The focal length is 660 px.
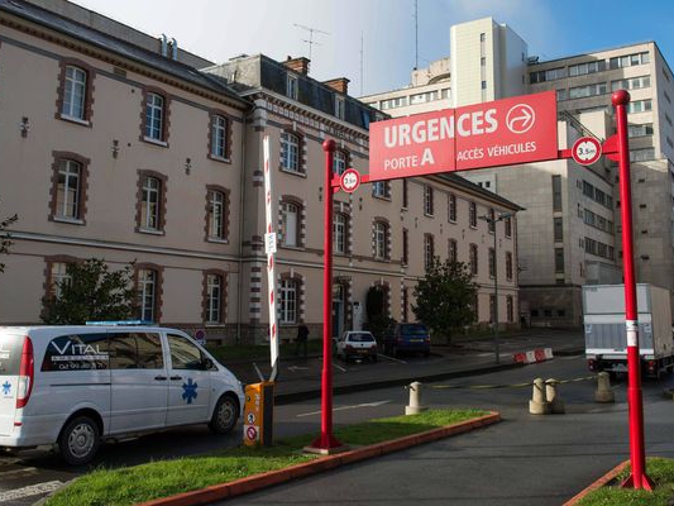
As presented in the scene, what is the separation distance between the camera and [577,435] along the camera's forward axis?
11.0 metres

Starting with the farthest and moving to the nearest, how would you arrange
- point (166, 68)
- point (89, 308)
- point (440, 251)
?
point (440, 251), point (166, 68), point (89, 308)

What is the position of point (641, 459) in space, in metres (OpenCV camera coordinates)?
(3.11, 2.11, 6.79)

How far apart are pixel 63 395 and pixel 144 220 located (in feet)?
64.7

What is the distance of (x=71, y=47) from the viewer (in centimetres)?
2429

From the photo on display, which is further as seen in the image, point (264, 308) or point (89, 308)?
point (264, 308)

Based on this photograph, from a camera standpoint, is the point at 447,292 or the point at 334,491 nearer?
the point at 334,491

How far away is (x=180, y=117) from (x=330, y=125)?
9.93 meters

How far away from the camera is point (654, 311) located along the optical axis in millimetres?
21587

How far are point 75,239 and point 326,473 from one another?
19.1 meters

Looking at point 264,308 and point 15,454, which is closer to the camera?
point 15,454

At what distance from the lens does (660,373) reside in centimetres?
2375

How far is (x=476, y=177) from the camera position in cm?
7220

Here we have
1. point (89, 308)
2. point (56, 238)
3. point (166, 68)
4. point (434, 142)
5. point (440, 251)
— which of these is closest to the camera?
point (434, 142)

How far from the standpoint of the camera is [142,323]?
33.8 ft

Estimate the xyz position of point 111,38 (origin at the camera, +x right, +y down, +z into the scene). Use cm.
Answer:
(-964, -918, 2801)

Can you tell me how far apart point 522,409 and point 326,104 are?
25.2 metres

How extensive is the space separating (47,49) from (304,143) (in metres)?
14.1

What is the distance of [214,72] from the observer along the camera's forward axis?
35.2 m

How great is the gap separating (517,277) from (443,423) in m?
55.8

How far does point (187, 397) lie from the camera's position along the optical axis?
33.8 ft

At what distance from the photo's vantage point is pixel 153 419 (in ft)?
31.8

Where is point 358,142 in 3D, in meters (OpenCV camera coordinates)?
(1.25, -6.45, 38.41)
